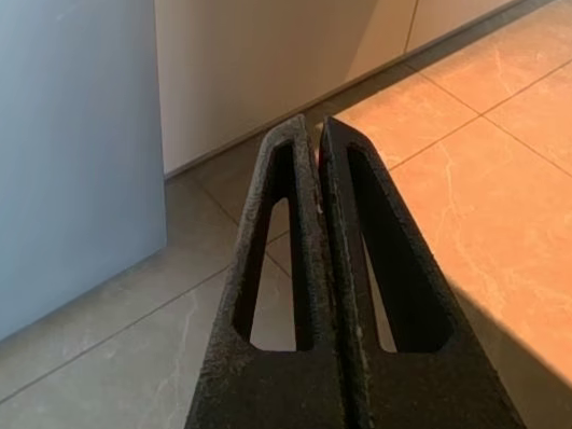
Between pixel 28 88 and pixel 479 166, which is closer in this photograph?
pixel 28 88

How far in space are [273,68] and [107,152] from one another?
1.228 feet

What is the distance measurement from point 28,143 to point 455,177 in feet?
2.69

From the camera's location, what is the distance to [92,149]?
0.89 metres

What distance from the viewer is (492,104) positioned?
1501 mm

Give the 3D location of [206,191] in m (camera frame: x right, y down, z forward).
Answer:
(-0.150, -0.044, 1.270)

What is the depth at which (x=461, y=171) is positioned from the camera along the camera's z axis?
1356mm

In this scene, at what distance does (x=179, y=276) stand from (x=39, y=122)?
419 millimetres

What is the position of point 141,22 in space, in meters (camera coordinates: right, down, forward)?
(-0.175, -0.230, 0.810)

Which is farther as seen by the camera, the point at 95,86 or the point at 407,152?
the point at 407,152

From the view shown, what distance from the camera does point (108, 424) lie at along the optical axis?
977 mm

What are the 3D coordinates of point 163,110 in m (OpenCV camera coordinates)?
(-0.191, -0.159, 1.047)

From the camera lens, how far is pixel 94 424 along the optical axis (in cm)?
97.5

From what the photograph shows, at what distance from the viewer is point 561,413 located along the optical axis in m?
1.04

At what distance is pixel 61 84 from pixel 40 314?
1.306 feet

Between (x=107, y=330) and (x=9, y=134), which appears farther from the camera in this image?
(x=107, y=330)

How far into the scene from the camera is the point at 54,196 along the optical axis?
2.936ft

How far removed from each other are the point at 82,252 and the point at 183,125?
0.26m

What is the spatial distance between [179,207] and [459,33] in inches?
33.79

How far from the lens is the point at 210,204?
1254mm

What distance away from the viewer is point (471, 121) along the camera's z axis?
1.46m
